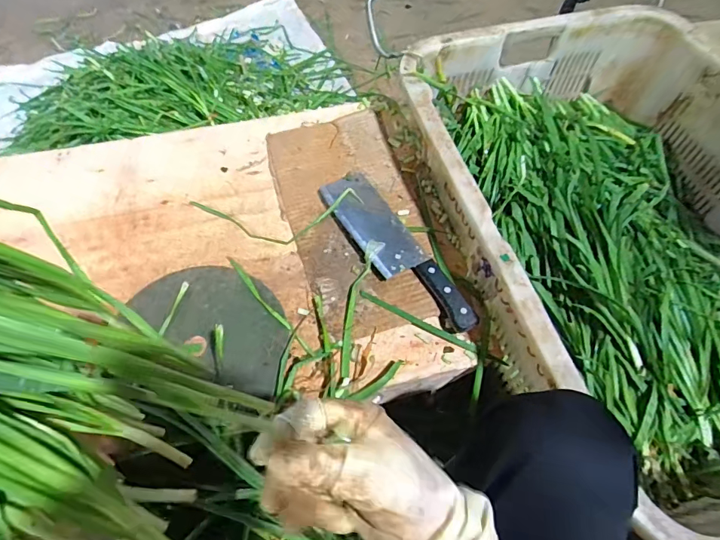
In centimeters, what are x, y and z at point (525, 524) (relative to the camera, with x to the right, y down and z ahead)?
(12.7, 19.6, 34.9)

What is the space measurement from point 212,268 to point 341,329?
0.602 feet

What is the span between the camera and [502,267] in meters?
0.47

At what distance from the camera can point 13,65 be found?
3.570ft

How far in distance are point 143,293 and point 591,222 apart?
1.893ft

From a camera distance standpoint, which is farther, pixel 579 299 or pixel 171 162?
pixel 171 162

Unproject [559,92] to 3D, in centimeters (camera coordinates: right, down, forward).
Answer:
(34.0, -30.4, 77.5)

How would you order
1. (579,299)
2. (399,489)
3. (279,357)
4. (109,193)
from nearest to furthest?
(399,489)
(279,357)
(579,299)
(109,193)

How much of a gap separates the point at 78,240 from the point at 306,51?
0.78 meters

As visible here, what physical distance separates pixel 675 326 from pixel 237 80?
0.90 m

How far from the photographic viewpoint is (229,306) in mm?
545

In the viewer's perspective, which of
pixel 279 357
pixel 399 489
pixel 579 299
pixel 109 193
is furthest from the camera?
pixel 109 193

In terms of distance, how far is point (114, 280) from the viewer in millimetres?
564

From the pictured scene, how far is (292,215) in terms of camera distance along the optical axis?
61.1cm

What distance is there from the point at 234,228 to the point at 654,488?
0.60m

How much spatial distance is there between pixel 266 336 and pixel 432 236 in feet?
0.81

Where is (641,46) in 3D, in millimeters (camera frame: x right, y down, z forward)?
(446, -353, 717)

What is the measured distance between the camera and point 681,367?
1.877ft

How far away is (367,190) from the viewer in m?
0.61

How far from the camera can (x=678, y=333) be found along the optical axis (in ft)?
1.91

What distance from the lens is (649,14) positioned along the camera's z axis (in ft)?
2.25

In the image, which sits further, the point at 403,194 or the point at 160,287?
the point at 403,194

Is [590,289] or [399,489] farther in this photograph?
[590,289]
